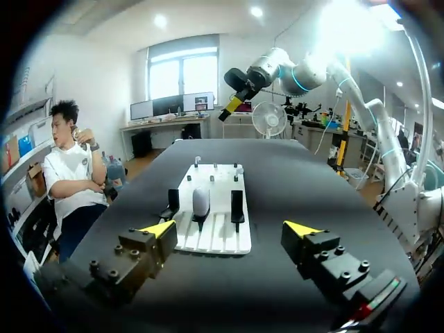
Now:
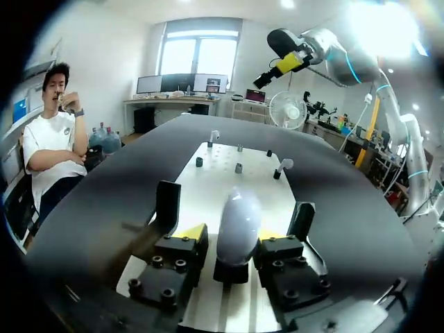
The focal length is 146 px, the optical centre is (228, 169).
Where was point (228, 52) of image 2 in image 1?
[210, 68]
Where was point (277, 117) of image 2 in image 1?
[260, 126]
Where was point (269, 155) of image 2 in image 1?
[235, 166]
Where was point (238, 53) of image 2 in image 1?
[220, 69]
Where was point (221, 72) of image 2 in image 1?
[207, 89]
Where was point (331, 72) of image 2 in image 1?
[283, 87]
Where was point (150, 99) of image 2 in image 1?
[145, 124]
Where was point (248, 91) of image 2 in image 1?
hidden
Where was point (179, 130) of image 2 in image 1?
[175, 157]
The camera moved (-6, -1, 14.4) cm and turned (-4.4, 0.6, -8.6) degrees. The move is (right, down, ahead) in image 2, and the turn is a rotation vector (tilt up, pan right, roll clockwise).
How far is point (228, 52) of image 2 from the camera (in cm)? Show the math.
Match in image 1: (210, 68)
Lens distortion: too large to triangulate
Depth by eye: about 211.7 cm
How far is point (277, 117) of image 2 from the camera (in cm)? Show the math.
Match in image 1: (260, 126)
Lens distortion: too large to triangulate
Depth by eye: about 109.3 cm
